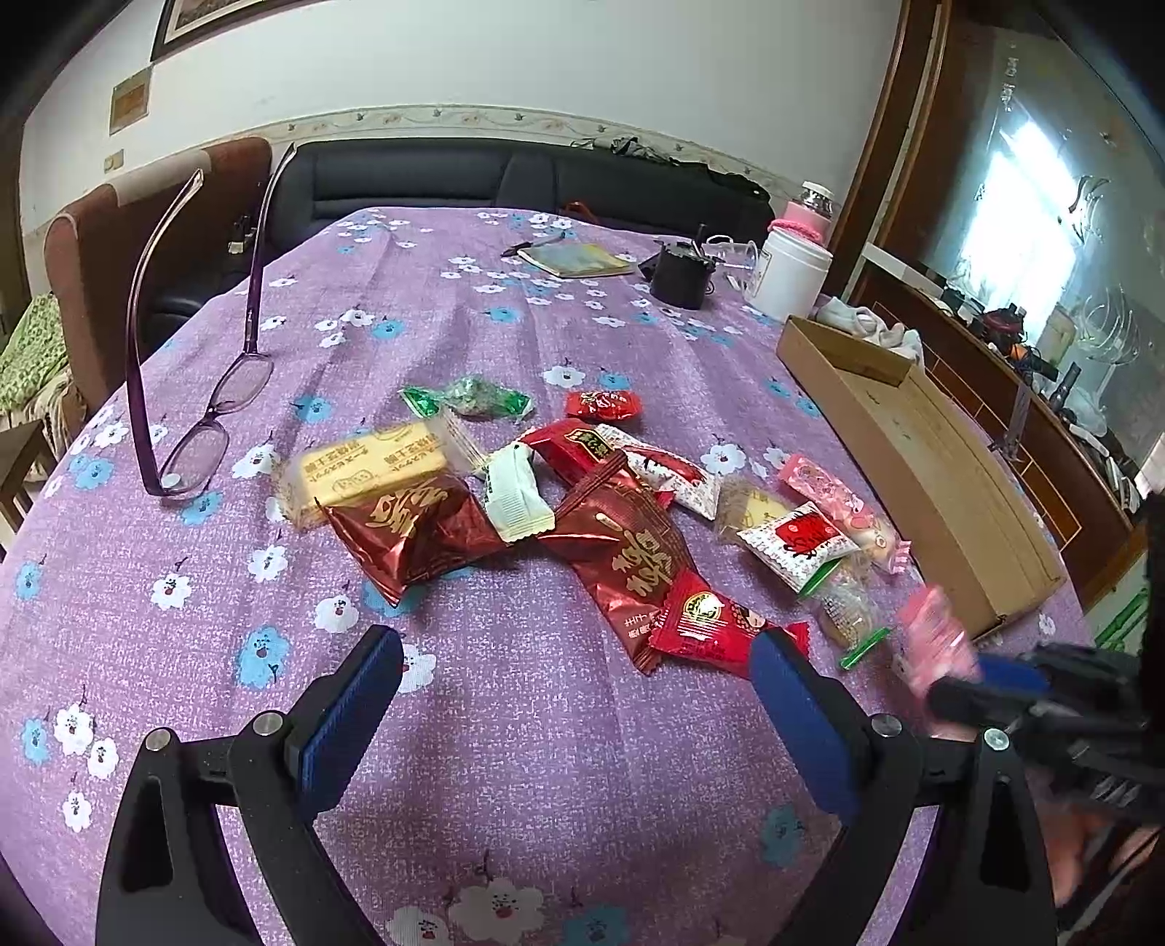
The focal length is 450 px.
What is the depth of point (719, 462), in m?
0.242
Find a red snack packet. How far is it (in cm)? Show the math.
Location: (625, 550)
Edge pixels: (590, 593), (676, 528)
Size in the image = sqrt((676 - 590)^2 + (593 - 528)^2) = 108 px
True size: about 4.2 cm
Distance = focal length * true size / size in the image = 450 * 4.2 / 108 = 17.5 cm
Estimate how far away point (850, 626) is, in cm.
16.3
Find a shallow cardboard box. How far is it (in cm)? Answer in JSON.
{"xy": [944, 490], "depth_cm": 28.4}
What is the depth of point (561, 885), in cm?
9.6
